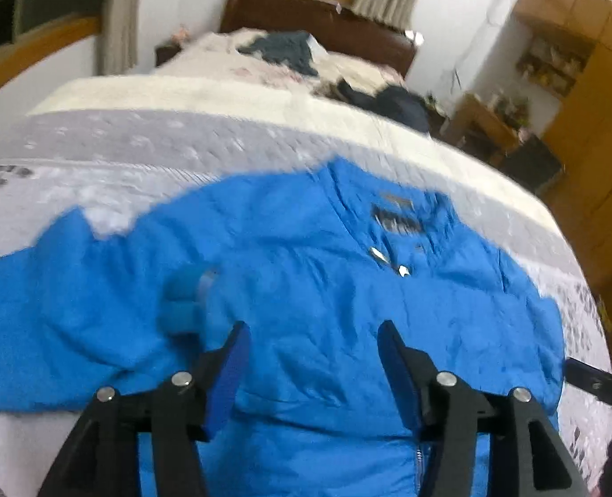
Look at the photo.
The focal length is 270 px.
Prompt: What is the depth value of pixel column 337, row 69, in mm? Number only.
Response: 1743

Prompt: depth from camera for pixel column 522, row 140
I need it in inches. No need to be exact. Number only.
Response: 58

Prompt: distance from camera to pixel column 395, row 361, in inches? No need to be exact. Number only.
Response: 4

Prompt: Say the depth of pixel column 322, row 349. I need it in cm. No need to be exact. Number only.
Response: 16

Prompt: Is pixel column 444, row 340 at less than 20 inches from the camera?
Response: yep

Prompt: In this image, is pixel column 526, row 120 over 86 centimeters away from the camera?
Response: yep

